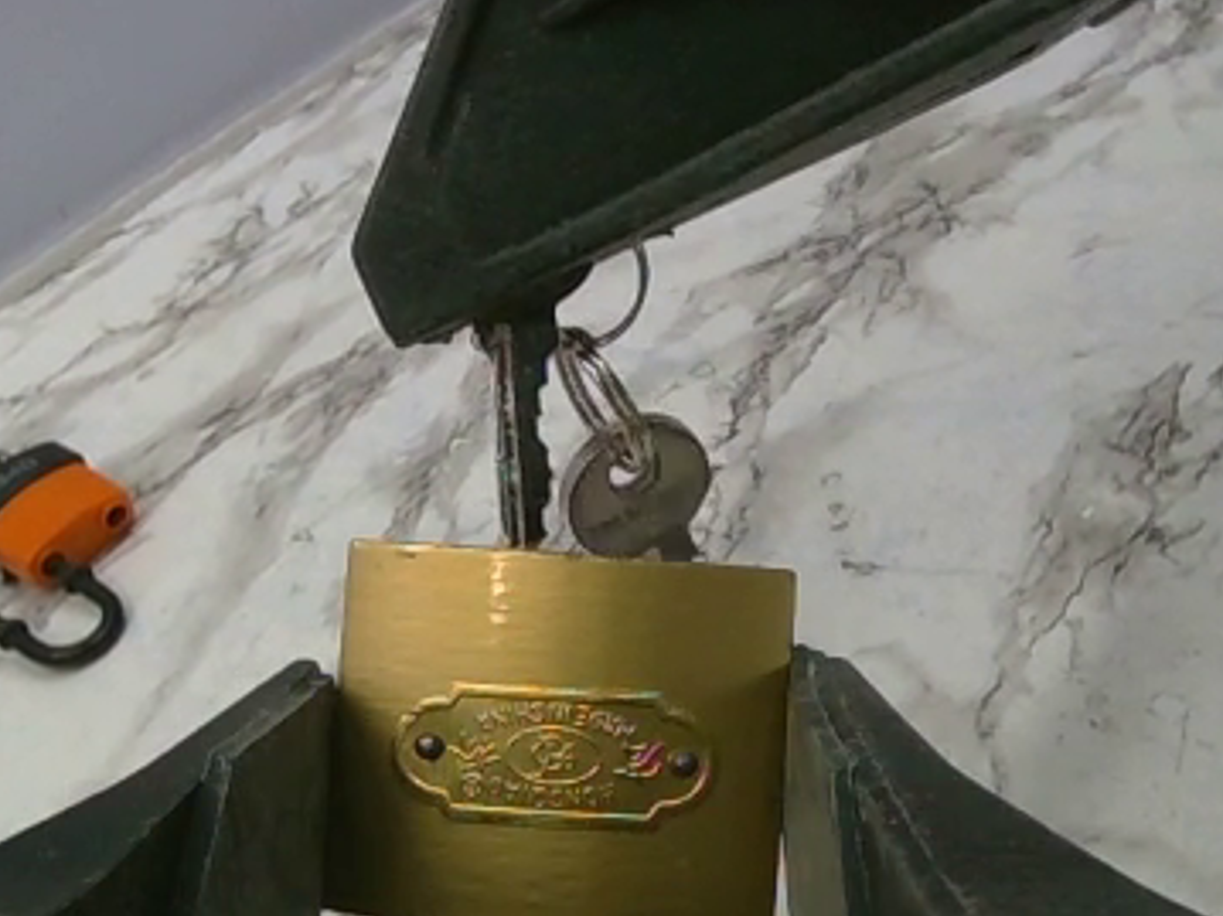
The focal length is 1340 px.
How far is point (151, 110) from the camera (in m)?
0.69
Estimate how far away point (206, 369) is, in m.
0.52
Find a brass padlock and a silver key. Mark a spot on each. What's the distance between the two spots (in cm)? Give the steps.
Brass padlock: pixel (560, 727), depth ≈ 13.6 cm
Silver key: pixel (597, 498), depth ≈ 15.6 cm
Offset in the image plane ≈ 2.4 cm
Depth offset = 15.6 − 13.6 = 2.0 cm
Distance = √(offset in the image plane² + depth offset²) = √(2.4² + 2.0²) = 3.1 cm
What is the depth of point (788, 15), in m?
0.14
